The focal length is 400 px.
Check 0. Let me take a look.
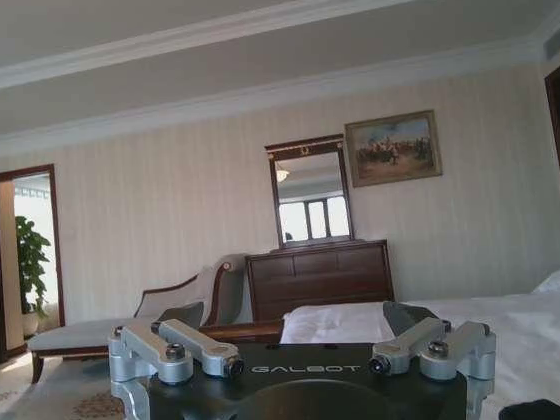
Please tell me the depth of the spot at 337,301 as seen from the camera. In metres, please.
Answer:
3.09 m
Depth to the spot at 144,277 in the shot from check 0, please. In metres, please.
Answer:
3.83 m
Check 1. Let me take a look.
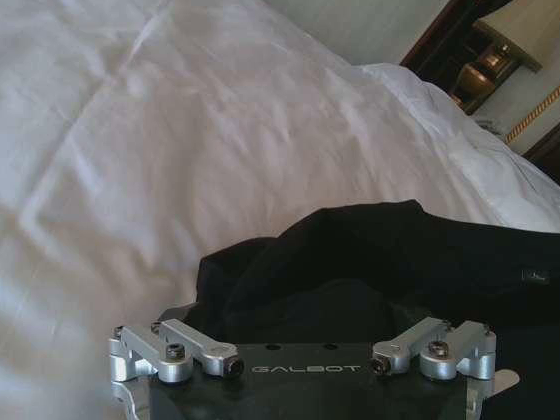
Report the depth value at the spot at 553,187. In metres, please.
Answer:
1.52 m
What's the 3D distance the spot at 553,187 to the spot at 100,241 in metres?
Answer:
1.73 m
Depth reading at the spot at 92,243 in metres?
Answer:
0.23 m
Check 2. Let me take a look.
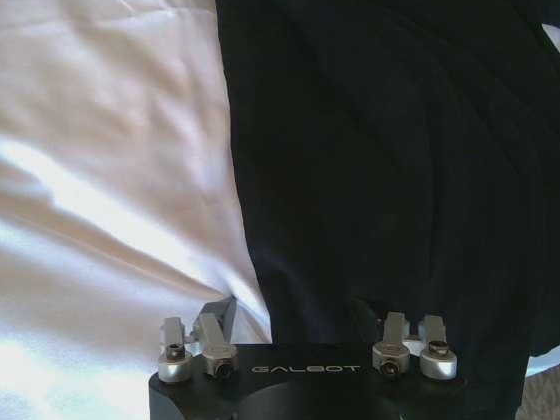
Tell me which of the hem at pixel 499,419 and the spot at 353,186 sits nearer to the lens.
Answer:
the spot at 353,186
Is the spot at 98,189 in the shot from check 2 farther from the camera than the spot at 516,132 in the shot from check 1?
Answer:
nope
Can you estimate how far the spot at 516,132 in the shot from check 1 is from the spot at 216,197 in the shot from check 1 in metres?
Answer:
2.24 m
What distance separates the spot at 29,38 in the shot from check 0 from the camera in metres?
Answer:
2.74 m
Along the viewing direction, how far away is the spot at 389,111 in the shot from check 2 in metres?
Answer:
0.29 m
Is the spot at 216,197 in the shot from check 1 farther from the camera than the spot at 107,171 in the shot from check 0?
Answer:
nope
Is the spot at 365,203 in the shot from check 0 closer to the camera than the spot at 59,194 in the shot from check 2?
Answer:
nope
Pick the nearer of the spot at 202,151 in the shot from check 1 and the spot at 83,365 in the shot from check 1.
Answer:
the spot at 83,365 in the shot from check 1
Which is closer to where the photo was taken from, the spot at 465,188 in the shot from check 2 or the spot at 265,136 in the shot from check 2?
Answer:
the spot at 265,136 in the shot from check 2
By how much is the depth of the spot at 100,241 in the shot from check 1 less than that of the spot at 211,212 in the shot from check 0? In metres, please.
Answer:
3.55 m
